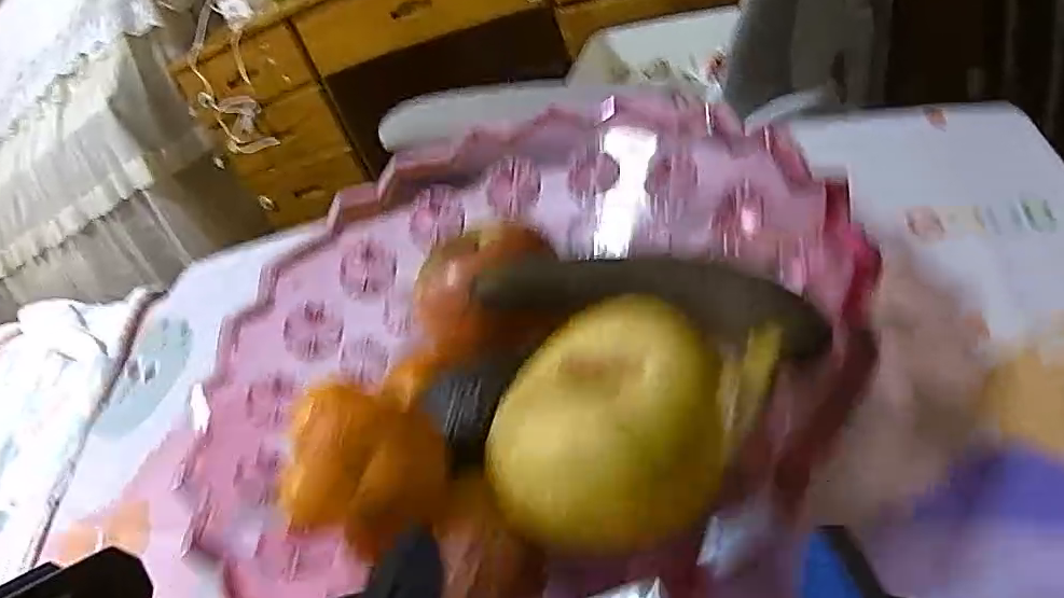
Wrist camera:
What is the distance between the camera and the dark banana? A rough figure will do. Approximately 21 centimeters.
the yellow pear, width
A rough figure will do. Approximately 6 centimeters.
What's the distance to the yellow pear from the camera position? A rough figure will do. Approximately 16 centimeters.
